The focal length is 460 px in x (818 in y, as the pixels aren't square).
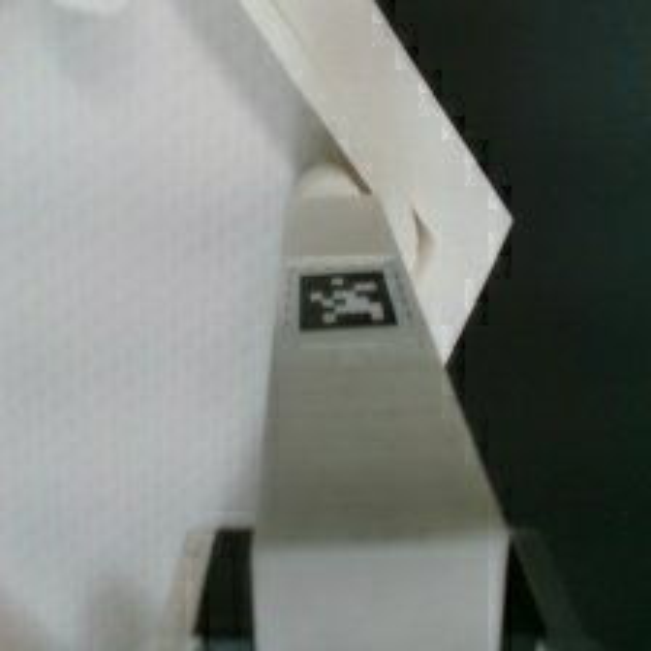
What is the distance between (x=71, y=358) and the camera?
0.613 ft

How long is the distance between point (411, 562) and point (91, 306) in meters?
0.163

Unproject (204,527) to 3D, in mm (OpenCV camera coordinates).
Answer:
(-56, 52, 204)

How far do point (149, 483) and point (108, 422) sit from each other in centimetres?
2.2

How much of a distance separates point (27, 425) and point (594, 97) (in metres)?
0.245

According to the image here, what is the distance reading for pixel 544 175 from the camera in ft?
0.633

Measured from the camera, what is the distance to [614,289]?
0.204m

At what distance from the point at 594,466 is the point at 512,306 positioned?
0.209 ft

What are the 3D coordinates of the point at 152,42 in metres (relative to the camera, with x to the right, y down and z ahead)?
(-0.066, -0.058, 0.171)

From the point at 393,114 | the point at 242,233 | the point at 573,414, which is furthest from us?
the point at 573,414

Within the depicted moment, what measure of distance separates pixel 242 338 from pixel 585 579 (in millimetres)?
180

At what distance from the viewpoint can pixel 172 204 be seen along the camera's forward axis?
18.1cm

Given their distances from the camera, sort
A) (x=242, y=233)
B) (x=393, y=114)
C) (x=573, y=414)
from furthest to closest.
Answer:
(x=573, y=414) > (x=242, y=233) > (x=393, y=114)

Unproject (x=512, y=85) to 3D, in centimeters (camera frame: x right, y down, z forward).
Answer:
(7.4, -5.3, 18.6)

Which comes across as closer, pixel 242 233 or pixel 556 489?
pixel 242 233

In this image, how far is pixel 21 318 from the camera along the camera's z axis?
0.600ft

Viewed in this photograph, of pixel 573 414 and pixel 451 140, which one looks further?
pixel 573 414

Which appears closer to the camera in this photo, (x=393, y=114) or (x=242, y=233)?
(x=393, y=114)

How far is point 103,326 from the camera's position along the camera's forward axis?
186mm

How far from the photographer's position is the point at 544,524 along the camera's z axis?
220 mm

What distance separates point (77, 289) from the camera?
0.600ft

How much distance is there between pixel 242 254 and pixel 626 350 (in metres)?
0.173

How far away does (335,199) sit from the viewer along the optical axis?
0.163m
